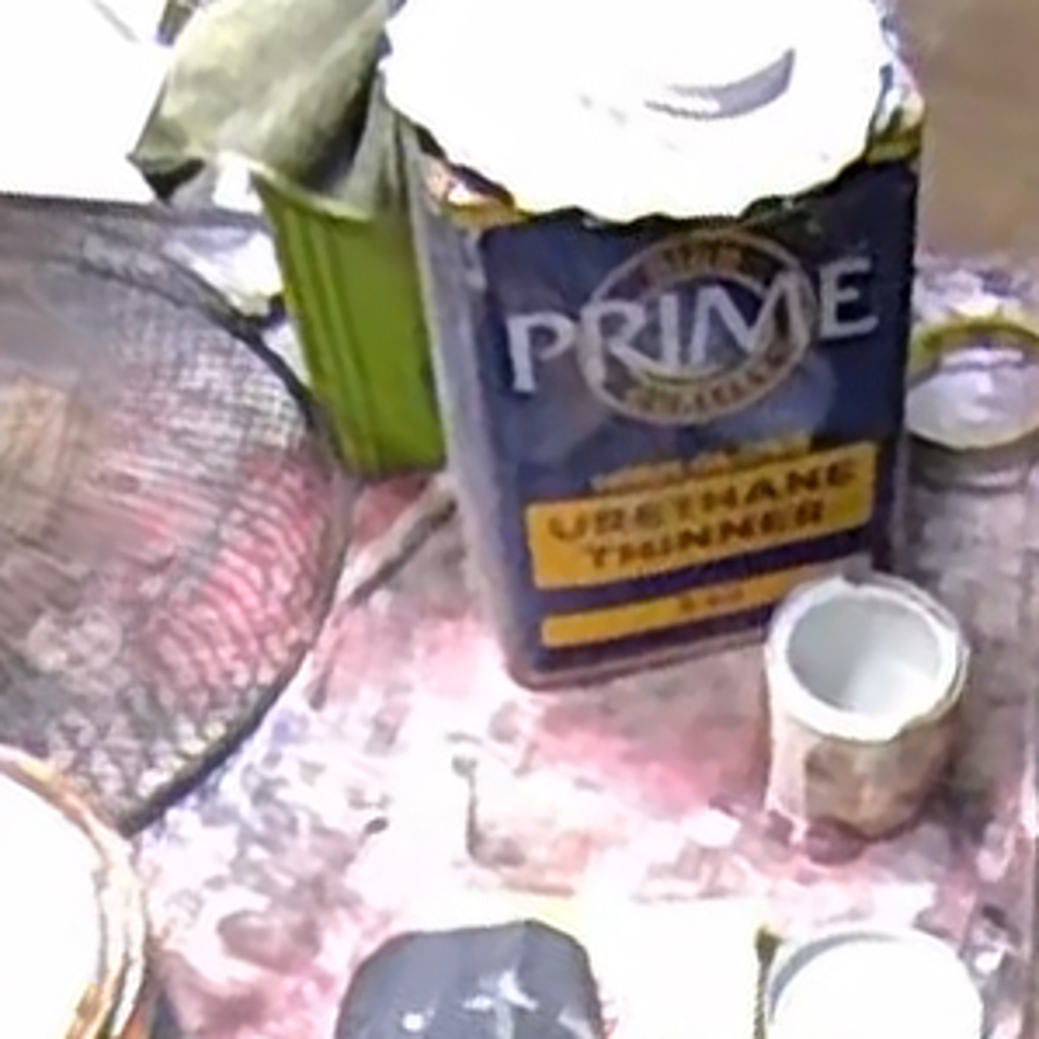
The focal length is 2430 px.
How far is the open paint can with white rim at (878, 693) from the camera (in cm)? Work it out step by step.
Edges: (866, 574), (866, 845)
Real size ≈ 10.0 cm
Apparent size = 845 - 574 = 271 px
Distance from the camera = focal length × real size / apparent size = 2430 × 10.0 / 271 = 89.7 cm
